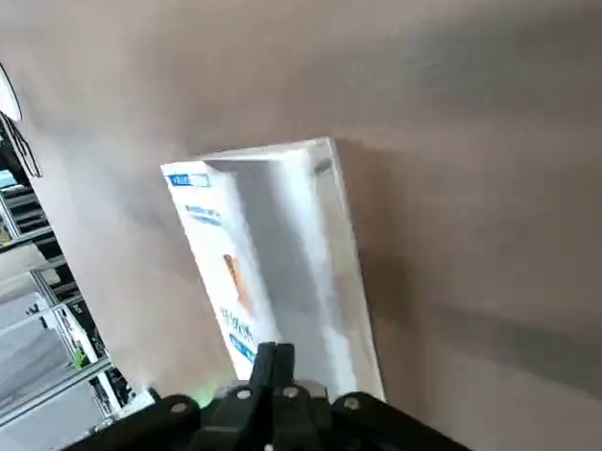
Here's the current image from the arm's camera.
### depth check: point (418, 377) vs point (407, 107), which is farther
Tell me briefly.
Comparing how far point (418, 377) and point (407, 107) are from the camera, the farther is point (418, 377).

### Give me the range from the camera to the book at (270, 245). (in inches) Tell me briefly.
Looking through the camera, the book at (270, 245) is about 7.9 in away.

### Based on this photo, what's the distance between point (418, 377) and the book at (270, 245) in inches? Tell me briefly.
Between point (418, 377) and the book at (270, 245), the distance is 4.1 in.

